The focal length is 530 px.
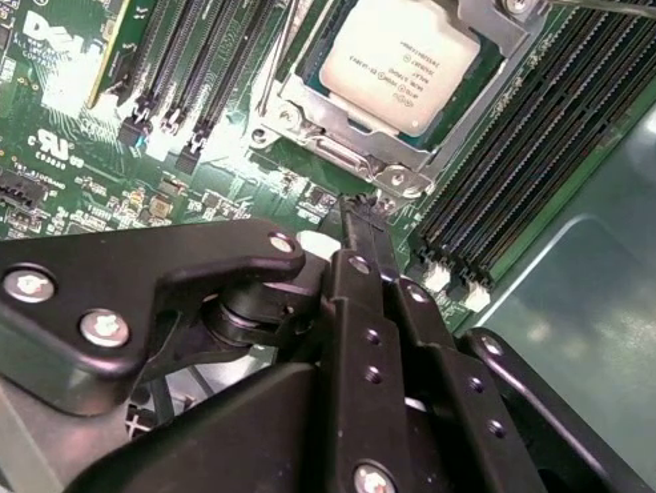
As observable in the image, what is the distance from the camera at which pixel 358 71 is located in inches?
6.93

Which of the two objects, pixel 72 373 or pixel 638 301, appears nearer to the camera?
pixel 72 373

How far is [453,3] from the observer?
0.169 metres

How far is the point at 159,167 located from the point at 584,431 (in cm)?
16.2

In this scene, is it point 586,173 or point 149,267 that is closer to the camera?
point 149,267

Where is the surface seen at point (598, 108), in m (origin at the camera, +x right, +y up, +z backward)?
(0.097, 0.049, -0.192)

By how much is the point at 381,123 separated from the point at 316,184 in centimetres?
3.5

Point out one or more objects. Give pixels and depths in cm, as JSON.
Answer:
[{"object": "lowered cpu cover", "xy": [490, 79], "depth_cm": 18.6}]

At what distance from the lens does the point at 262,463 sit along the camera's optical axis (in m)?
0.067

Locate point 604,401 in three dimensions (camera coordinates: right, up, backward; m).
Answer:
(0.084, -0.047, -0.160)

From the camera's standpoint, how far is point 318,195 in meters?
0.205

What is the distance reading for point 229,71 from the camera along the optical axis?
0.180 metres

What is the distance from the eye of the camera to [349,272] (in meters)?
0.119

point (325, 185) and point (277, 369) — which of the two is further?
point (325, 185)

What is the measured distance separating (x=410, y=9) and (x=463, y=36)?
0.020 m

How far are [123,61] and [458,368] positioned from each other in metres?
0.135

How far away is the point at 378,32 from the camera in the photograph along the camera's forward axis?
0.170 meters

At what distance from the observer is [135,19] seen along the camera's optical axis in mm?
153
